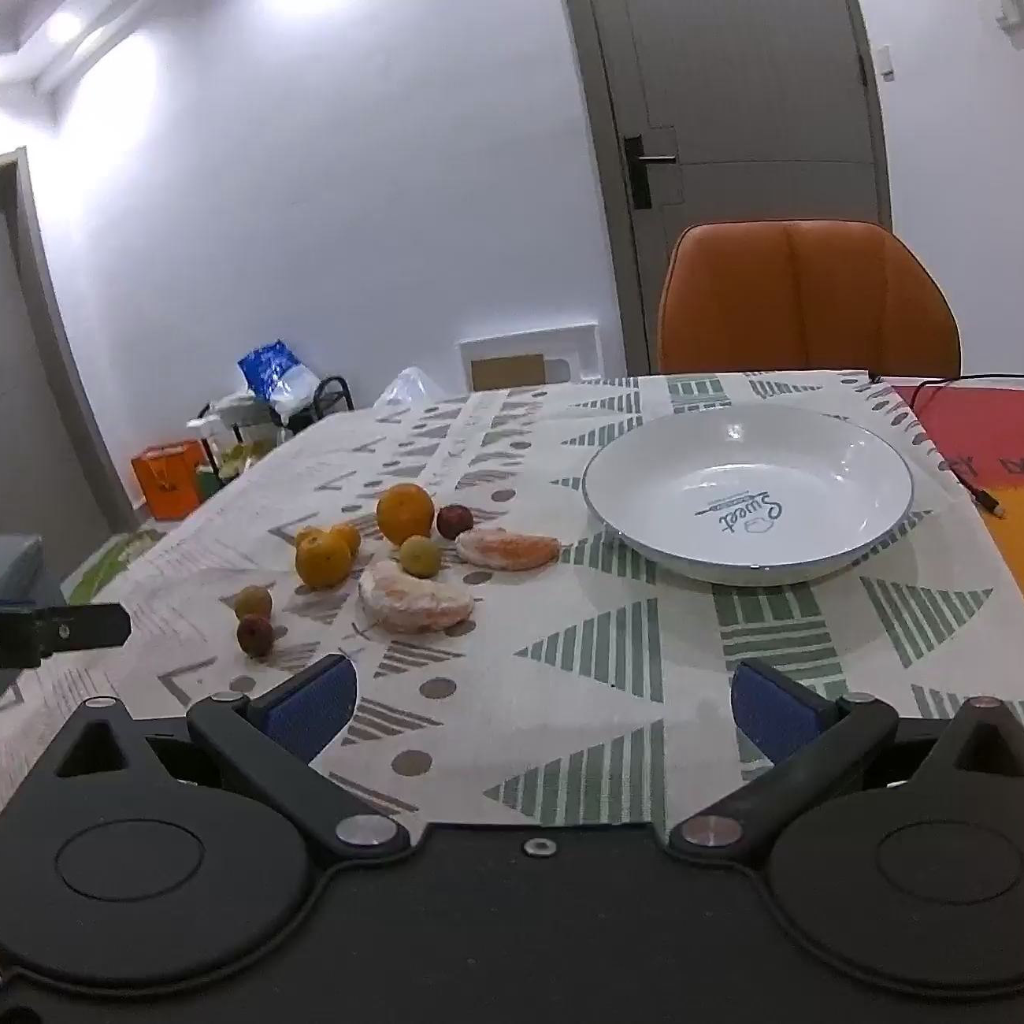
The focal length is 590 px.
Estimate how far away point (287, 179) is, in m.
1.673
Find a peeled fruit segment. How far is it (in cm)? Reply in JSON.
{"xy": [403, 602], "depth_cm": 31.9}
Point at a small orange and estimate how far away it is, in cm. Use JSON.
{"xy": [403, 513], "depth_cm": 39.3}
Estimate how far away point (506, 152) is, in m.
1.536
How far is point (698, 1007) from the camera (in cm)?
3.3
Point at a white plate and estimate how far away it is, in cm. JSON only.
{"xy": [744, 495], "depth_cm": 37.9}
